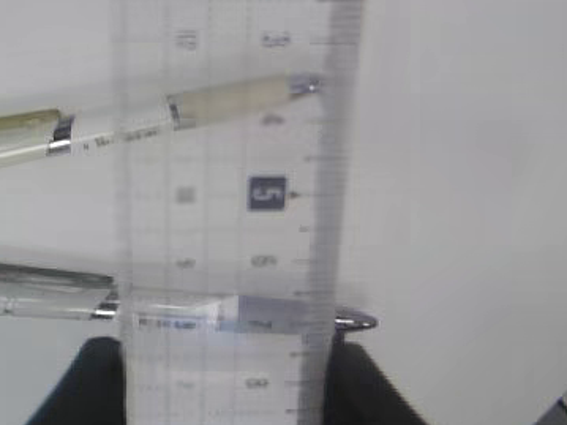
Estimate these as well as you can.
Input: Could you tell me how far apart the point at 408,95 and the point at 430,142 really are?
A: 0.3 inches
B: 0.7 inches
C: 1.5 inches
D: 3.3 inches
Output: B
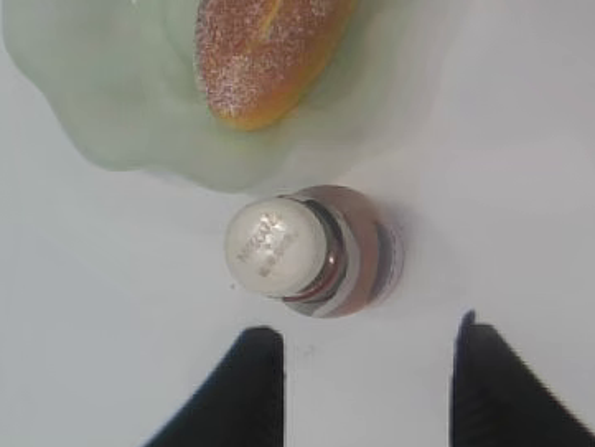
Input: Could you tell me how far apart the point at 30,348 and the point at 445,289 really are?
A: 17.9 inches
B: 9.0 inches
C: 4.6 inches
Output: B
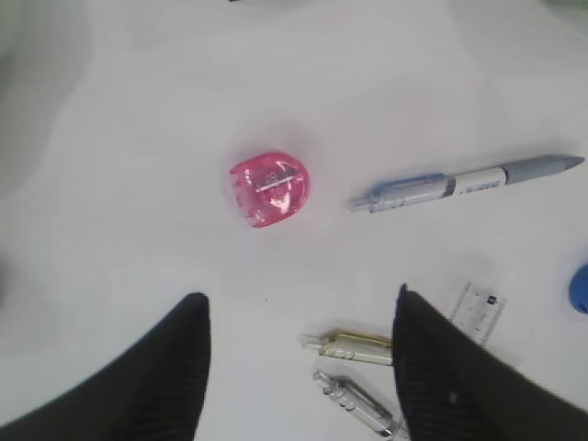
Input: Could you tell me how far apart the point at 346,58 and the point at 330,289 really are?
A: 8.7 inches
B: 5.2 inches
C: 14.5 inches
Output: B
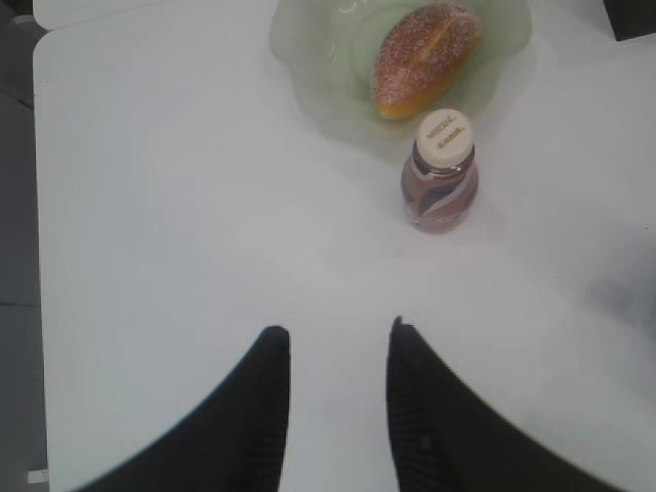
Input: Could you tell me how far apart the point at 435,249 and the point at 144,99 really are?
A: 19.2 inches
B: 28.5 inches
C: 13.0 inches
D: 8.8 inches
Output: C
